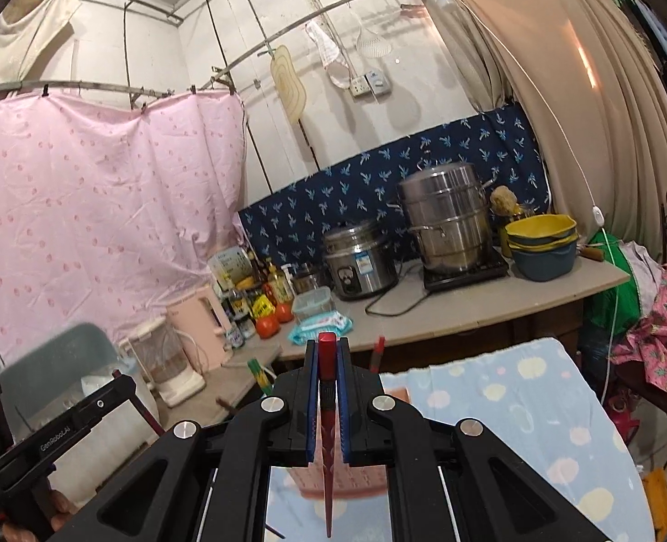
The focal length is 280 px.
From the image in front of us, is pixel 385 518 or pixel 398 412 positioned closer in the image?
pixel 398 412

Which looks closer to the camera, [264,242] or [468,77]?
[468,77]

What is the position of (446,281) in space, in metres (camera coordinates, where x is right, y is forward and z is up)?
(0.345, 0.821, -0.030)

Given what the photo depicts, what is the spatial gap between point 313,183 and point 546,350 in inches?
43.17

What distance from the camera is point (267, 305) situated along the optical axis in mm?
1143

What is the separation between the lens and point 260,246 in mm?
1434

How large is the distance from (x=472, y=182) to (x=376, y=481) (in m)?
0.79

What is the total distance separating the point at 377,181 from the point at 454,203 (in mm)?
460

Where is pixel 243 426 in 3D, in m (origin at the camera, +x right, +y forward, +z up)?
(-0.023, 0.063, -0.040)

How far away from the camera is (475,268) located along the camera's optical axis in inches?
31.40

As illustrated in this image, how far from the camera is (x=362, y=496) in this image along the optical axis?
30.1cm

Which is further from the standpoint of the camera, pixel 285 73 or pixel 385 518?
pixel 285 73

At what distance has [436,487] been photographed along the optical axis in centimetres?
4.2

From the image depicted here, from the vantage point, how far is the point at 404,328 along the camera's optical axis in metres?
0.71

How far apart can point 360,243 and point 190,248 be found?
2.334 ft

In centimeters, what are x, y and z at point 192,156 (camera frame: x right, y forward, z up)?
(-62.8, 108.4, 52.0)

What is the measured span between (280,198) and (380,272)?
62.0cm

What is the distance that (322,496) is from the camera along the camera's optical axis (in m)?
0.31

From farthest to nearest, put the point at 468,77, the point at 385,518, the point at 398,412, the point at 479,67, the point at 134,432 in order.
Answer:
the point at 468,77 > the point at 479,67 > the point at 134,432 > the point at 385,518 > the point at 398,412

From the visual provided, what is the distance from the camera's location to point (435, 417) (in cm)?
41.1

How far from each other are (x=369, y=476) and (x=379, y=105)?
134.0cm

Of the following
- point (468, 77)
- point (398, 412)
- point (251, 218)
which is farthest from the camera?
point (251, 218)

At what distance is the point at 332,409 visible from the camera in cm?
11.0
